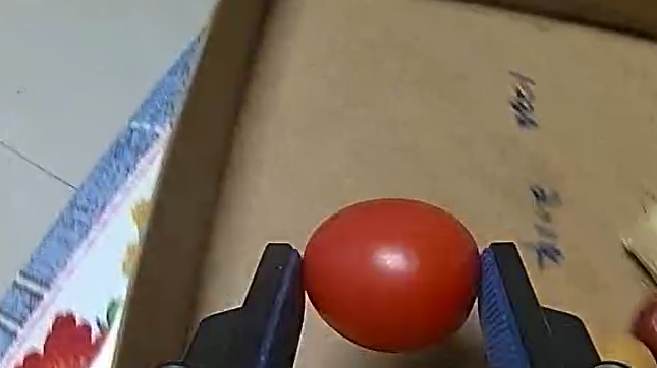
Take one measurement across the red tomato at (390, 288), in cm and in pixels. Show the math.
Physical size ≈ 2.9 cm
Edge pixels: (390, 199), (390, 351)
Size in the image = 351 − 199 = 152 px
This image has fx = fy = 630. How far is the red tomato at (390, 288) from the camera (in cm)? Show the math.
Distance from the camera = focal length × physical size / size in the image = 630 × 2.9 / 152 = 12.0 cm
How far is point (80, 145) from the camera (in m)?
1.050
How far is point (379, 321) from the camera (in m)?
0.110
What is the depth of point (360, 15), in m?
0.235
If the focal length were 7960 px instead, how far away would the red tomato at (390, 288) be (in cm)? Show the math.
Distance from the camera = focal length × physical size / size in the image = 7960 × 2.9 / 152 = 151.9 cm
